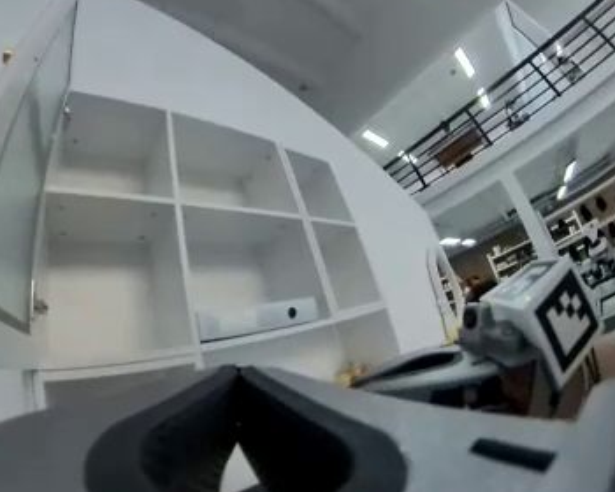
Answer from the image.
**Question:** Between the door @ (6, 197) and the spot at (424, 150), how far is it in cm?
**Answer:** 582.6

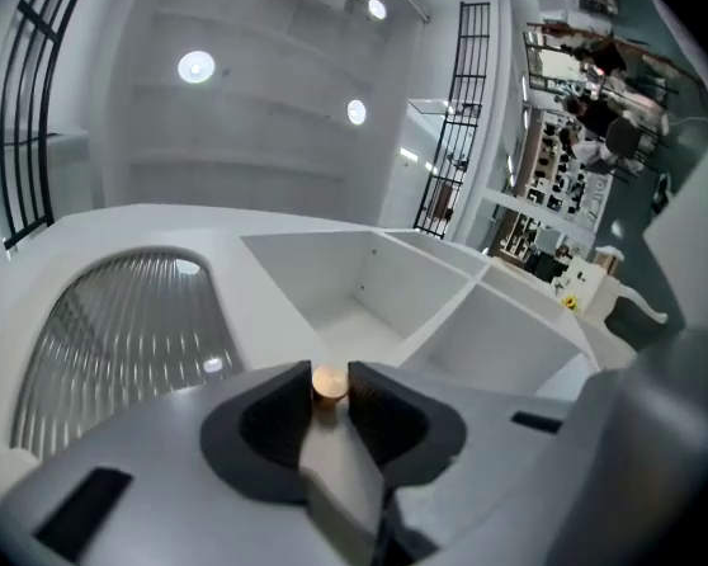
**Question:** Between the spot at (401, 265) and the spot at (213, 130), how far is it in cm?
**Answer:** 418.6

